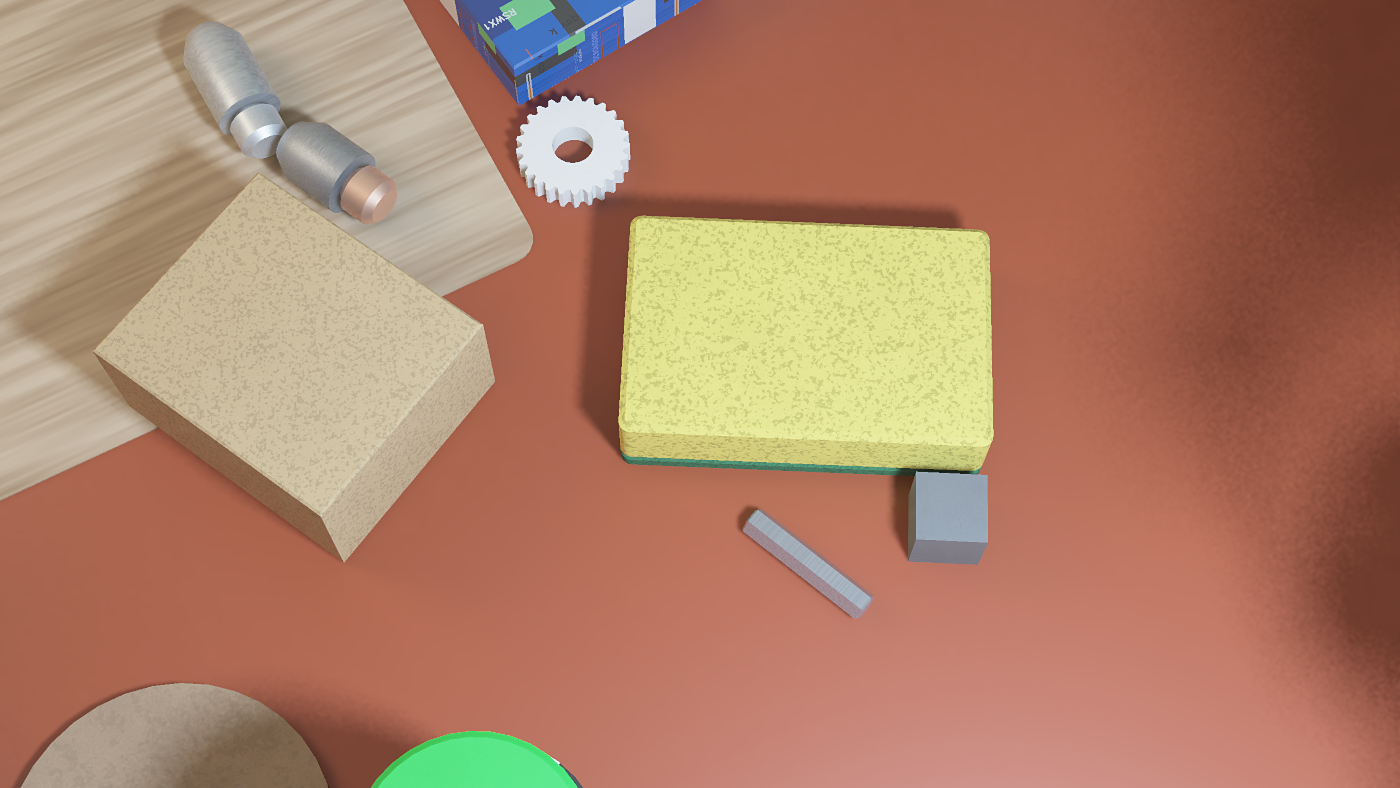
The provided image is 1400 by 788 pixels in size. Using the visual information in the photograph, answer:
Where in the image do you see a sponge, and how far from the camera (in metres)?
[806,347], 0.606 metres

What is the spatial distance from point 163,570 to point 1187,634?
31.7 centimetres

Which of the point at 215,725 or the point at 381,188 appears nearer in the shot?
the point at 215,725

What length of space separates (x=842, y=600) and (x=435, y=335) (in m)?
0.148

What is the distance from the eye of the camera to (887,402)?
0.600m

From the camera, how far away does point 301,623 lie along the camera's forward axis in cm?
60.2

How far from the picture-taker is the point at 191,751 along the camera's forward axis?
22.93 inches

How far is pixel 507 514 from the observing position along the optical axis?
2.023ft

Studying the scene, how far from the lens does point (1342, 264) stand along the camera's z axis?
65.4 centimetres

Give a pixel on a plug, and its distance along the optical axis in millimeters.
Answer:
(335, 171), 637 millimeters

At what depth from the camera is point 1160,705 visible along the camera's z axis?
0.596 metres

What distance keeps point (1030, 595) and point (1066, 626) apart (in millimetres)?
14

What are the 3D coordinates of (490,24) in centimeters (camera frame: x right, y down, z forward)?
(-7.0, -12.4, 65.8)

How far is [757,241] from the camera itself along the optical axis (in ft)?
2.035

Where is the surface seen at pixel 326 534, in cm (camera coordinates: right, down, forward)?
(-11.2, 4.2, 58.7)

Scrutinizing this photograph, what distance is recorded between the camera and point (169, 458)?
0.623 m

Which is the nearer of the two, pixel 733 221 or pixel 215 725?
pixel 215 725

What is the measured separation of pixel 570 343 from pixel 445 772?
0.620 ft

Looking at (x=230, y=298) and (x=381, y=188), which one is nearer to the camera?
(x=230, y=298)
